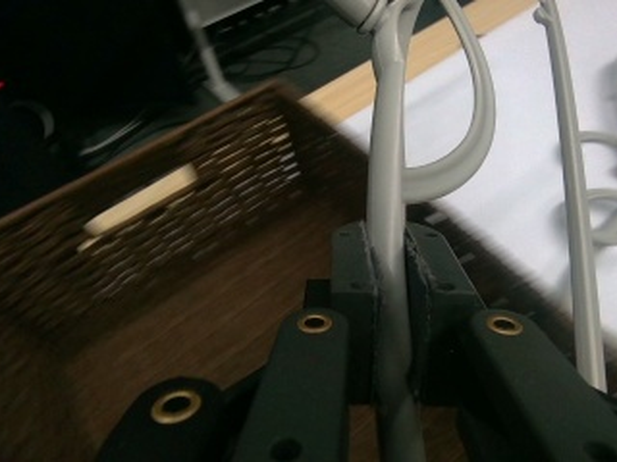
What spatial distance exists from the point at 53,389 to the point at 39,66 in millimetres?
1400

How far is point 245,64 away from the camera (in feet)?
6.217

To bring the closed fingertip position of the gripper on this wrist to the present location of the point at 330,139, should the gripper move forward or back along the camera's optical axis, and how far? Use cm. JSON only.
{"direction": "forward", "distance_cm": 18.6}

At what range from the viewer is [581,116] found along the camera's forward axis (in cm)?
41.0

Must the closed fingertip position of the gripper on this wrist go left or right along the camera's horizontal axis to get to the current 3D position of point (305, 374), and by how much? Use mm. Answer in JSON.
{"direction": "left", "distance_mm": 21}

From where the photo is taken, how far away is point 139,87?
1472 mm

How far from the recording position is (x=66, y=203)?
305 mm

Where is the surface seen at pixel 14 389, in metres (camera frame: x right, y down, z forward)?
(-0.177, 0.096, 0.268)

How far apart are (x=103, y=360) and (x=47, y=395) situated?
0.049m

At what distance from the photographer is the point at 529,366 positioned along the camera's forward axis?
0.194 feet

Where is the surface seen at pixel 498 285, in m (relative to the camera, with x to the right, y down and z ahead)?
(0.101, 0.029, 0.212)

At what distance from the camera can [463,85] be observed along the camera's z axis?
1.563ft

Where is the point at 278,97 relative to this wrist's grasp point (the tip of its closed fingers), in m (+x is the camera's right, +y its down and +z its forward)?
(-0.043, -0.112, 0.221)

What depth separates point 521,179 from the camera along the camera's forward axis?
0.377 m

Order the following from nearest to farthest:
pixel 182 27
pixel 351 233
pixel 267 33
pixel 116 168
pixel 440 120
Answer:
pixel 351 233 < pixel 116 168 < pixel 440 120 < pixel 182 27 < pixel 267 33

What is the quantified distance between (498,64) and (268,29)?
1.783 m

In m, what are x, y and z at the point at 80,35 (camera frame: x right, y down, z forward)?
(-0.671, -0.579, 1.288)

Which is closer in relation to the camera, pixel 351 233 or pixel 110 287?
pixel 351 233

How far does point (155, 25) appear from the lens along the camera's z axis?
1319mm

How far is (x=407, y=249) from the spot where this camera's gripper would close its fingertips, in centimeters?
1.3

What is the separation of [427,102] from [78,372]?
0.427 metres

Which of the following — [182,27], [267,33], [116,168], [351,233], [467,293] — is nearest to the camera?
[467,293]

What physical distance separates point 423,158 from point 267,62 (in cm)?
163.2

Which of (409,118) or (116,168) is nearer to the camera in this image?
(116,168)

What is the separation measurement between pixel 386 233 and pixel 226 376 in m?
0.252

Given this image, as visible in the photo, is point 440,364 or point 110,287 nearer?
point 440,364

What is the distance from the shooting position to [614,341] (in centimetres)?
27.5
